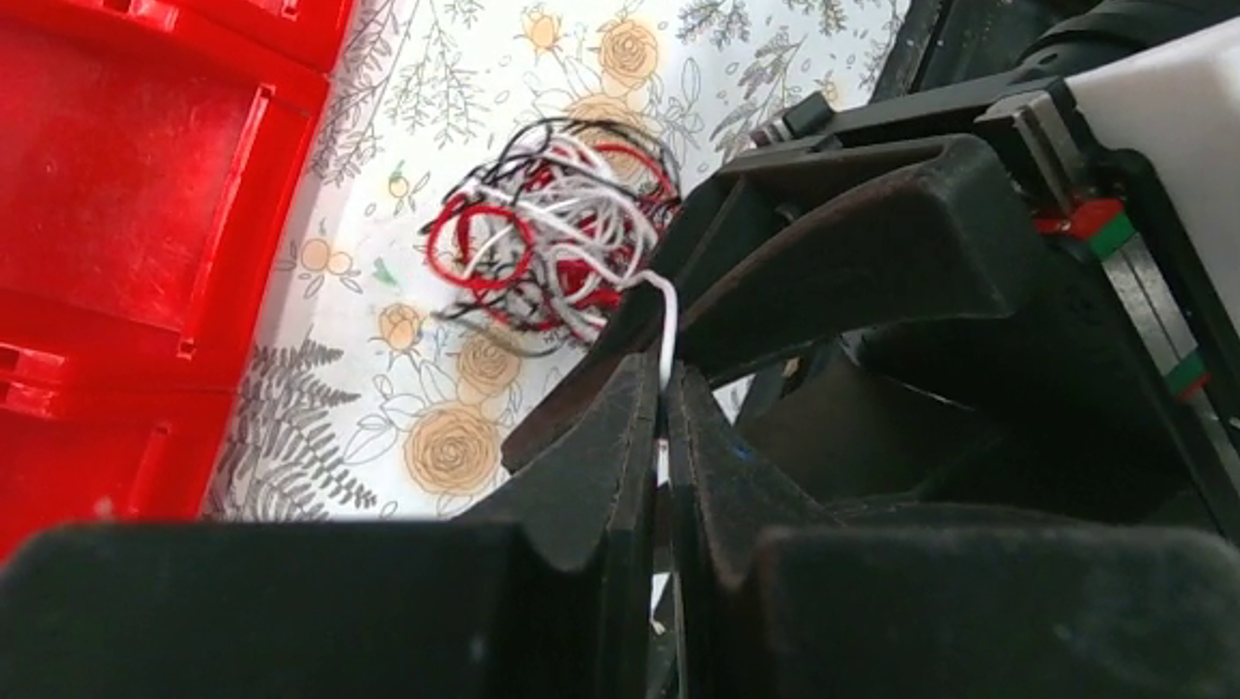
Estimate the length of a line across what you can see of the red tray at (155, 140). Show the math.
True size ≈ 12.3 cm
Edge pixels: (163, 3), (163, 388)
Apparent size = 388 − 3 = 385 px
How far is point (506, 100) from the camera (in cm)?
35.8
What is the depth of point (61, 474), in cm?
31.3
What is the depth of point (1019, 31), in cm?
42.8
